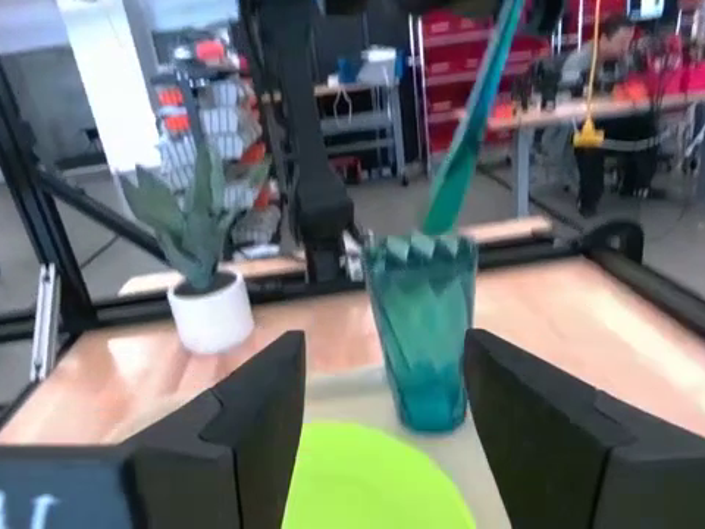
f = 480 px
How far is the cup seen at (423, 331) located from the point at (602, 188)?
I get 295.9cm.

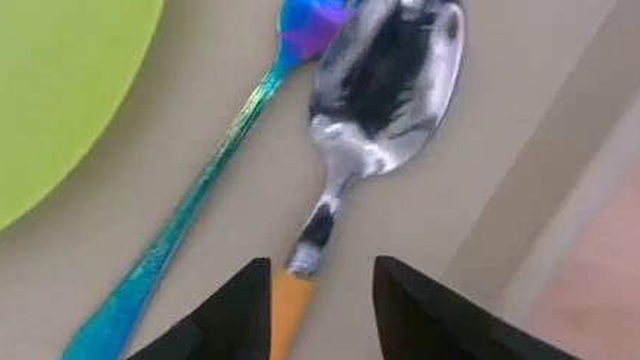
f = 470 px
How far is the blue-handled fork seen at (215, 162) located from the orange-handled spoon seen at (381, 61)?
I get 6.2cm.

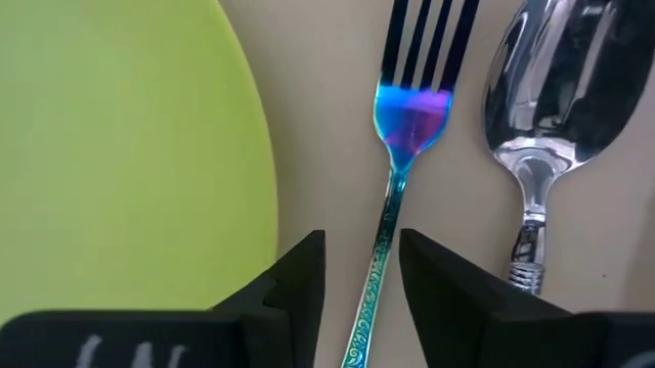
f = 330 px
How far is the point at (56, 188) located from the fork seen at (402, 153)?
I get 13.3cm.

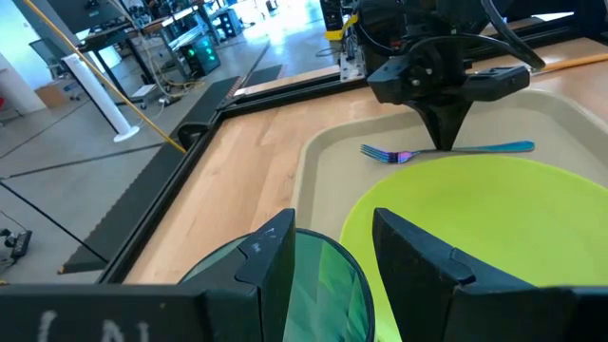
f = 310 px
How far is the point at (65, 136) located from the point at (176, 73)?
I get 168.4cm.

